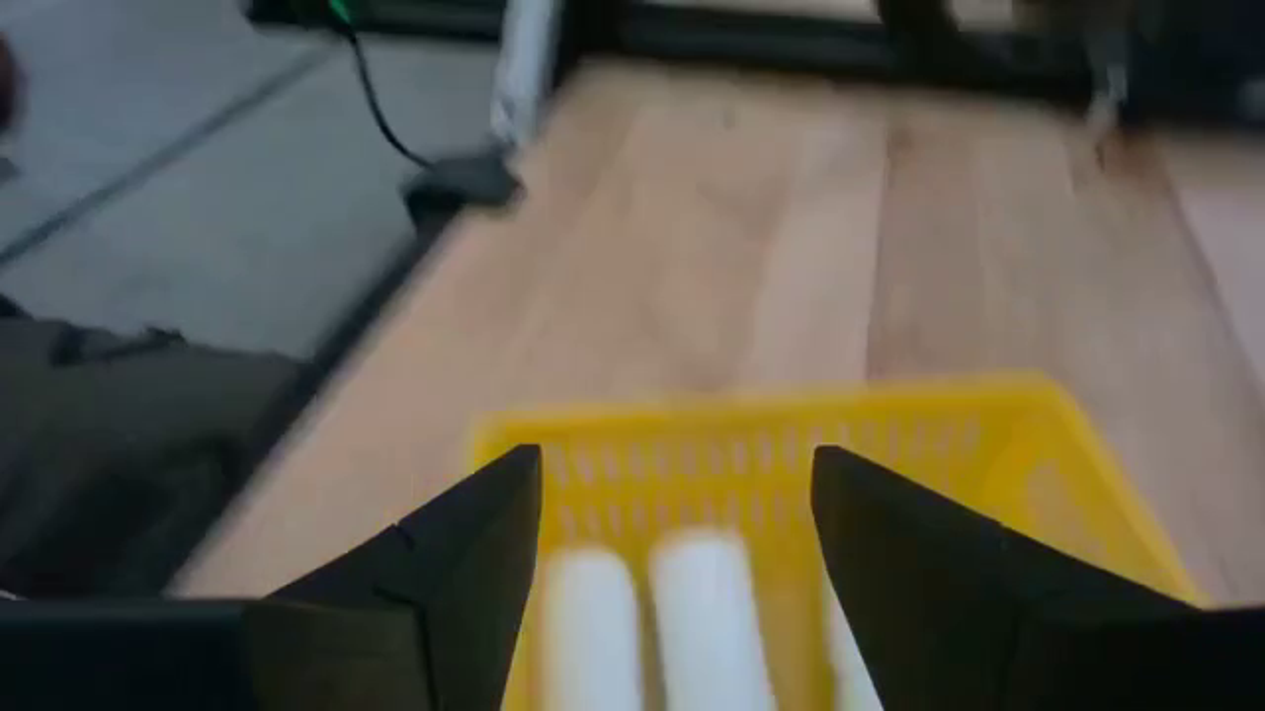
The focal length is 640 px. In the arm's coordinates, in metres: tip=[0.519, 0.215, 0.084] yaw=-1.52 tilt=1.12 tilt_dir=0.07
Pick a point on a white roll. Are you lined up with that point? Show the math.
White roll: pixel (700, 571)
Where the gripper would land, going straight down: (681, 631)
Gap right in the image ≈ 0.006 m
Gap up in the image ≈ 0.014 m
Image right, in the arm's axes = (cos(yaw), sin(yaw)) = (cos(-1.52), sin(-1.52)) = (0.051, -0.999)
Image up, in the arm's axes = (-sin(yaw), cos(yaw)) = (0.999, 0.051)
Move = gap right × image right + gap up × image up = 0.006 × (0.051, -0.999) + 0.014 × (0.999, 0.051) = (0.014, -0.005) m
Target = tip + move = (0.519, 0.215) + (0.014, -0.005) = (0.533, 0.210) m
Distance to move = √(0.014² + (-0.005)²) = 0.015 m
Lined up (within 0.02 m)? 0.015 < 0.02, so yes
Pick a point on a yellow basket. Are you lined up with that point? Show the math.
Yellow basket: pixel (657, 471)
Where the gripper would land, going straight down: (681, 631)
Gap right in the image ≈ -0.005 m
Gap up in the image ≈ 0.039 m
Image right, in the arm's axes = (cos(yaw), sin(yaw)) = (cos(-1.52), sin(-1.52)) = (0.051, -0.999)
Image up, in the arm's axes = (-sin(yaw), cos(yaw)) = (0.999, 0.051)
Move = gap right × image right + gap up × image up = -0.005 × (0.051, -0.999) + 0.039 × (0.999, 0.051) = (0.039, 0.007) m
Target = tip + move = (0.519, 0.215) + (0.039, 0.007) = (0.558, 0.222) m
Distance to move = √(0.039² + 0.007²) = 0.040 m
Lined up (within 0.02 m)? 0.040 ≥ 0.02, so no
